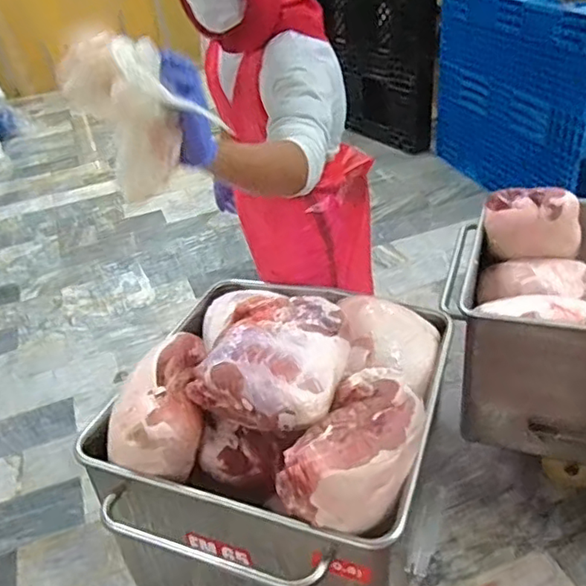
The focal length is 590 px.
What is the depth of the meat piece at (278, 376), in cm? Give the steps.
Edge pixels: (195, 376), (343, 376)
Real span ≈ 28.6 cm
Apparent span = 343 − 195 = 148 px
Distance = focal length × real span ÷ apparent span = 590 × 28.6 ÷ 148 = 114.0 cm
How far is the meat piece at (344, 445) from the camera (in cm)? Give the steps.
Edge pixels: (402, 378), (289, 514)
Real span ≈ 31.7 cm
Apparent span = √((402 − 289)² + (514 − 378)²) = 177 px
Distance = focal length × real span ÷ apparent span = 590 × 31.7 ÷ 177 = 105.7 cm
